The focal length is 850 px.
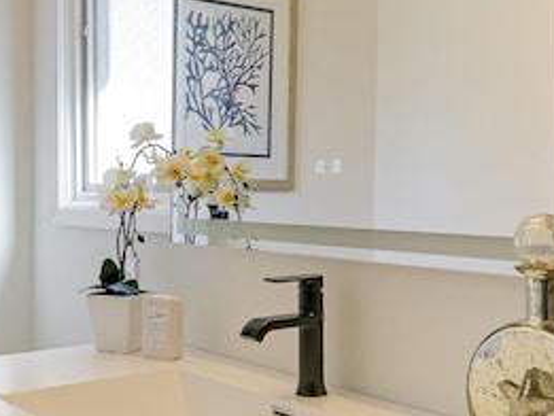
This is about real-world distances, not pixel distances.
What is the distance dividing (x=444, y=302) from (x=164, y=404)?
56 cm

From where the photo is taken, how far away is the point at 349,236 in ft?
4.28

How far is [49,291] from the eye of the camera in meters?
2.24

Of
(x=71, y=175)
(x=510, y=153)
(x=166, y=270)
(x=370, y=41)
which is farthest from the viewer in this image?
(x=71, y=175)

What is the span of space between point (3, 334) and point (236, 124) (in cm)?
110

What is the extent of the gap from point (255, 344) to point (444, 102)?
60 cm

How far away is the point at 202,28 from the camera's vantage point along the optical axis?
1.63 metres

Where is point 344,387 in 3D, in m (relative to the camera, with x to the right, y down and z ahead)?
(0.11, 0.28, 1.34)

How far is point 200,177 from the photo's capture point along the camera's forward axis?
1.52 metres

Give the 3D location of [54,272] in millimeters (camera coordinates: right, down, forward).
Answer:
(-578, 167, 2220)

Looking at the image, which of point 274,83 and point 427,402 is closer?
point 427,402

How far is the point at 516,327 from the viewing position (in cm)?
92

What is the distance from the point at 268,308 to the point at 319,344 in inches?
9.2

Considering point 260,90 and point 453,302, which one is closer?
point 453,302

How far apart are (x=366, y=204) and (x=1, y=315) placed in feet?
4.45

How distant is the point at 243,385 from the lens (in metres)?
1.38

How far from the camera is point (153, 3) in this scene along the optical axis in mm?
2010

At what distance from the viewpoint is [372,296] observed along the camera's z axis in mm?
1293

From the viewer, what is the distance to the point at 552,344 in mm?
878

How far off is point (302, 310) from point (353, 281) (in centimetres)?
10

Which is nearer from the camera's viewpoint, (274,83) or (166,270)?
(274,83)

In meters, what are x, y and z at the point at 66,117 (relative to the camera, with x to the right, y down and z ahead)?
(-0.54, -0.23, 2.18)

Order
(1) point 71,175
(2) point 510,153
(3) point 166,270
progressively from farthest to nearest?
(1) point 71,175 → (3) point 166,270 → (2) point 510,153
